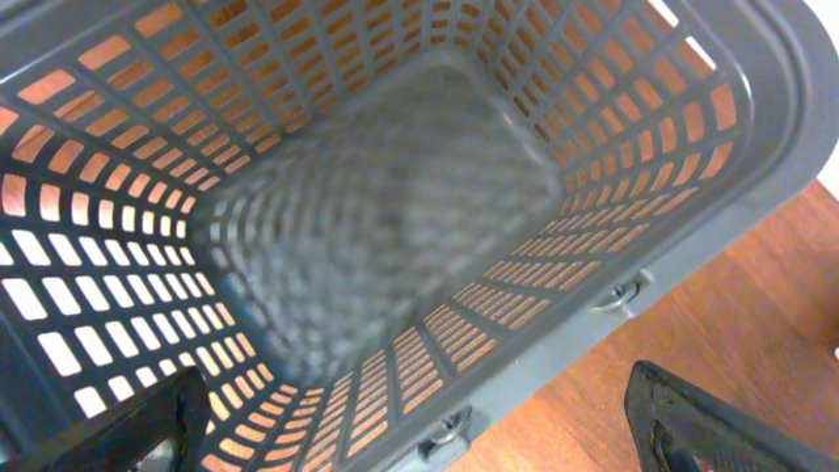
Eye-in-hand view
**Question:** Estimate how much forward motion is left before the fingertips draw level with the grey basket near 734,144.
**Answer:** The grey basket near 734,144 is 6.5 inches ahead.

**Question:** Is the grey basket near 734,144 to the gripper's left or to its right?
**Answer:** The answer is right.

